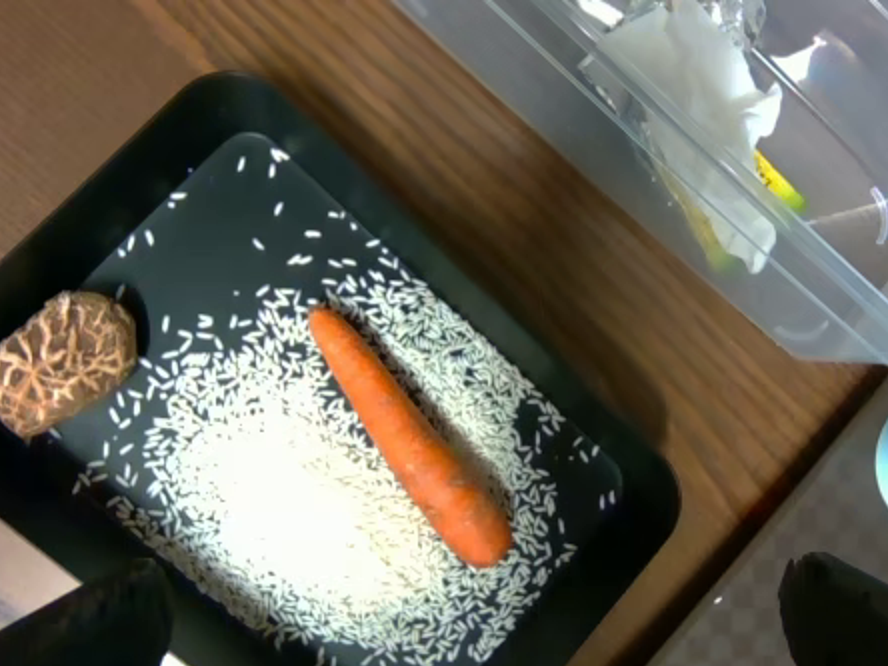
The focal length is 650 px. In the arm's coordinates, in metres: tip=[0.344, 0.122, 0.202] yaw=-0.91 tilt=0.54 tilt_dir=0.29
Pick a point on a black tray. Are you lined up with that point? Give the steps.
Black tray: at (15, 473)
Going straight down, the gripper lands at: (380, 455)
Offset right in the image ~ -0.150 m
Offset up in the image ~ -0.007 m
Image right, in the arm's axes = (cos(yaw), sin(yaw)) = (cos(-0.91), sin(-0.91)) = (0.614, -0.790)
Image up, in the arm's axes = (-sin(yaw), cos(yaw)) = (0.790, 0.614)
Move = offset right * image right + offset up * image up = -0.150 * (0.614, -0.790) + (-0.007) * (0.790, 0.614) = (-0.098, 0.114) m
New position = tip + move = (0.344, 0.122) + (-0.098, 0.114) = (0.246, 0.236) m
Length of the move = sqrt((-0.098)**2 + 0.114**2) = 0.150 m
Lined up (within 0.02 m)? 0.150 >= 0.02, so no
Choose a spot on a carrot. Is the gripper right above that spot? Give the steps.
Carrot: at (449, 497)
Going straight down, the gripper lands at: (380, 455)
Offset right in the image ~ 0.028 m
Offset up in the image ~ -0.016 m
Image right, in the arm's axes = (cos(yaw), sin(yaw)) = (cos(-0.91), sin(-0.91)) = (0.614, -0.790)
Image up, in the arm's axes = (-sin(yaw), cos(yaw)) = (0.790, 0.614)
Move = offset right * image right + offset up * image up = 0.028 * (0.614, -0.790) + (-0.016) * (0.790, 0.614) = (0.005, -0.032) m
New position = tip + move = (0.344, 0.122) + (0.005, -0.032) = (0.349, 0.090) m
Length of the move = sqrt(0.005**2 + (-0.032)**2) = 0.032 m
Lined up (within 0.02 m)? 0.032 >= 0.02, so no
